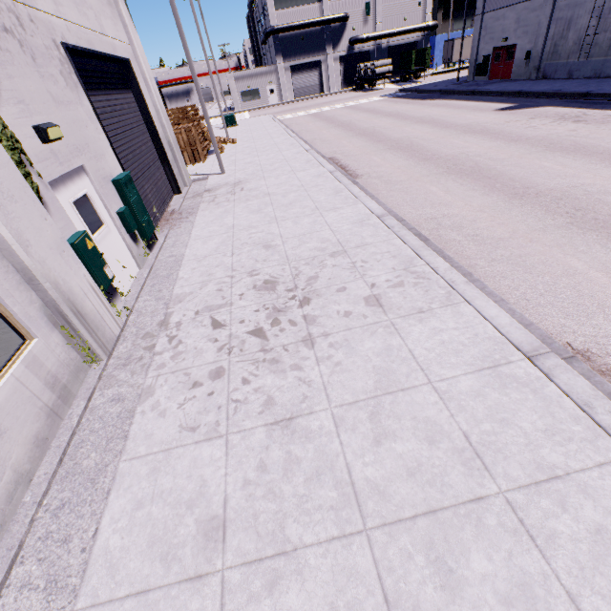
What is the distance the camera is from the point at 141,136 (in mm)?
10773

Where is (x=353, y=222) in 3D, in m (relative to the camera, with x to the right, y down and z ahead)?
(1.22, -2.10, 7.75)

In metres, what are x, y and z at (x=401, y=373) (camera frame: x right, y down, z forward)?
(1.22, 0.86, 3.87)

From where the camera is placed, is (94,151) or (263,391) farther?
(94,151)

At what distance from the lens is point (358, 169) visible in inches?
493

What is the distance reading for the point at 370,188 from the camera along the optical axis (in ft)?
34.2

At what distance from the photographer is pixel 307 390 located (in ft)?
12.7

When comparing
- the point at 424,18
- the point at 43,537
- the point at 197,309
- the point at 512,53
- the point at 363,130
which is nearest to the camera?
the point at 43,537

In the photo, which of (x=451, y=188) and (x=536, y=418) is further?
(x=451, y=188)

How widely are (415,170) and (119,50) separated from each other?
417 inches

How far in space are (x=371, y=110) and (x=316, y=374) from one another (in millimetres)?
29214

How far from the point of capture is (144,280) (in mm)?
7207

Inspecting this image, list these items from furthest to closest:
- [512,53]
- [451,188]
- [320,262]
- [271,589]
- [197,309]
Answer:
[512,53] > [451,188] > [320,262] > [197,309] > [271,589]

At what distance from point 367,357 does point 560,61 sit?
102 ft

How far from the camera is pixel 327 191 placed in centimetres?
1005

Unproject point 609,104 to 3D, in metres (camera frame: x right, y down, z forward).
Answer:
(14.63, -9.67, 14.70)

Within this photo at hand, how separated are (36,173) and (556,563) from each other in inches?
305

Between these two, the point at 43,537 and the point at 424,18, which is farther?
the point at 424,18

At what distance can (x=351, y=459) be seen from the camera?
313 centimetres

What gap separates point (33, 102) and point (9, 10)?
59.3 inches

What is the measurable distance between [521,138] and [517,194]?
636 cm

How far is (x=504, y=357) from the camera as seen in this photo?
3826mm

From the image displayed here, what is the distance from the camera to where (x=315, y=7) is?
1754 inches
